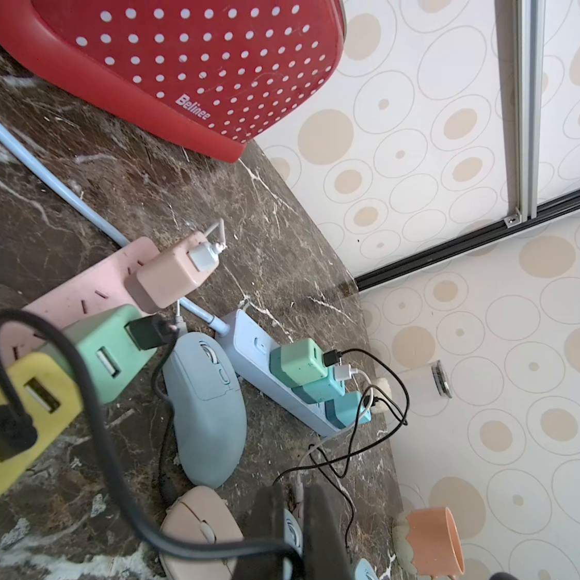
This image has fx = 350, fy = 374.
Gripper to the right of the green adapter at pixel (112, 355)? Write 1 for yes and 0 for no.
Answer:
1
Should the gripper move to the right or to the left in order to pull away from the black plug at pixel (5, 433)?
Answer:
right
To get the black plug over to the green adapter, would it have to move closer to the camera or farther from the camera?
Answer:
farther
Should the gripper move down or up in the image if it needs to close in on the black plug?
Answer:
up
